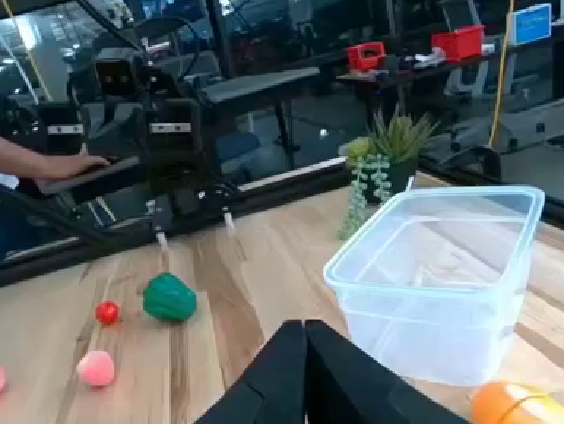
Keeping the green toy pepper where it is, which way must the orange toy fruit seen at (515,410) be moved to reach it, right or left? left
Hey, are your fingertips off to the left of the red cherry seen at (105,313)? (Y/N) N
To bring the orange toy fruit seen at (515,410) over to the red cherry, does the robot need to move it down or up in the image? up
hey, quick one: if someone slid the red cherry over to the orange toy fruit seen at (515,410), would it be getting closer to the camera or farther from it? closer
